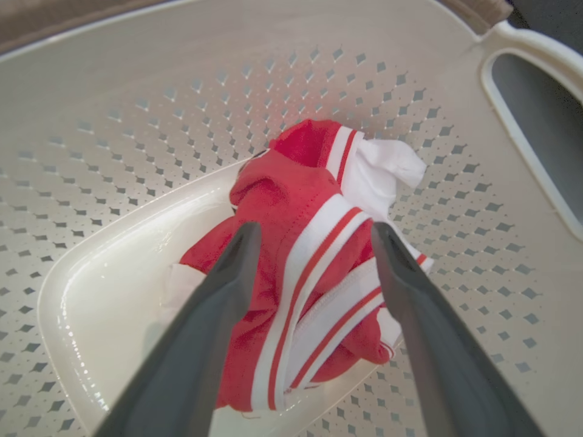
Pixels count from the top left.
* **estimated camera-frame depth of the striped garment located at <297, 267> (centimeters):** 13
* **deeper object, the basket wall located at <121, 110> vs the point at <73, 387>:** point at <73, 387>
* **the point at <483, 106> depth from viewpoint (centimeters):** 13
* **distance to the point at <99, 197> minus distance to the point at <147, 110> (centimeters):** 4
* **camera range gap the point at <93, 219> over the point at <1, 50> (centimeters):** 10
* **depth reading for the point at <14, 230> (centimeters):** 16
